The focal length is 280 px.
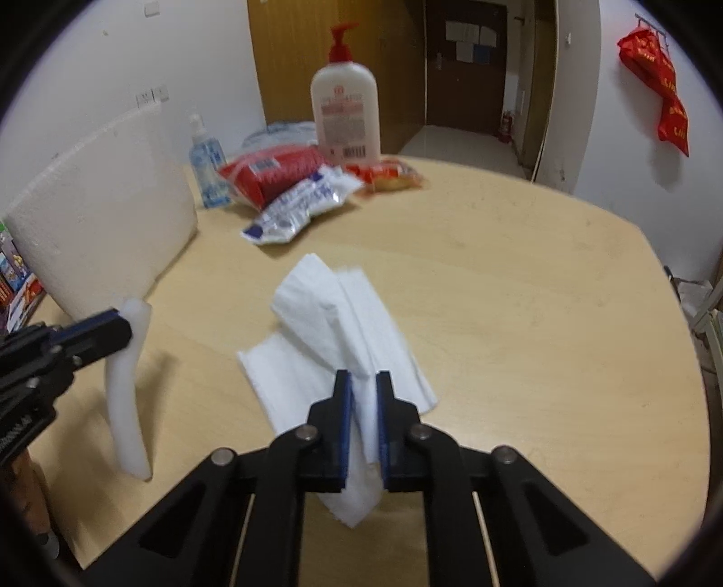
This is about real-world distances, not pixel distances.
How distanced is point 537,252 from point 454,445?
0.214 meters

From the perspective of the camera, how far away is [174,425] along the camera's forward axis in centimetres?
13.1

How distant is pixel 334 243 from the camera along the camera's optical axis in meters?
0.230

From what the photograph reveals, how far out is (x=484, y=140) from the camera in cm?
275.7

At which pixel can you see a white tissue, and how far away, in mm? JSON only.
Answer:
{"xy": [316, 325], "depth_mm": 142}

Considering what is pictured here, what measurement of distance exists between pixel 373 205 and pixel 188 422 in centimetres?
25.0

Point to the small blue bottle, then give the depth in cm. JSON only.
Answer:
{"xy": [207, 165], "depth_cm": 27.1}

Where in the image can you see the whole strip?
[127, 393]

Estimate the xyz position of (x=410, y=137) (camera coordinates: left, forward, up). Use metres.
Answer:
(-0.548, 2.670, 1.915)

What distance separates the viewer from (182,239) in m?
0.242

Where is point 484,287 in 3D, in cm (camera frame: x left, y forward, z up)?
(-8.9, 18.8, 1.4)

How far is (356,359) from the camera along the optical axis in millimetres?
126

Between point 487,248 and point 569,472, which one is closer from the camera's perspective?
point 569,472

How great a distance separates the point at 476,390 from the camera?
0.139 m

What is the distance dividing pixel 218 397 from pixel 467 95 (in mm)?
4057

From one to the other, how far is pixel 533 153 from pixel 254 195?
9.267 feet

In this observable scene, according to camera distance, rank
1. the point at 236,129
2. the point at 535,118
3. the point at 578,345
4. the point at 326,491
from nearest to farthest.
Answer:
1. the point at 326,491
2. the point at 578,345
3. the point at 236,129
4. the point at 535,118

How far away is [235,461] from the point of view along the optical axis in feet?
0.206

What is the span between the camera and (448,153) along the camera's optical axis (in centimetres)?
238.4

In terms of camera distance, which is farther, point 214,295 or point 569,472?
point 214,295
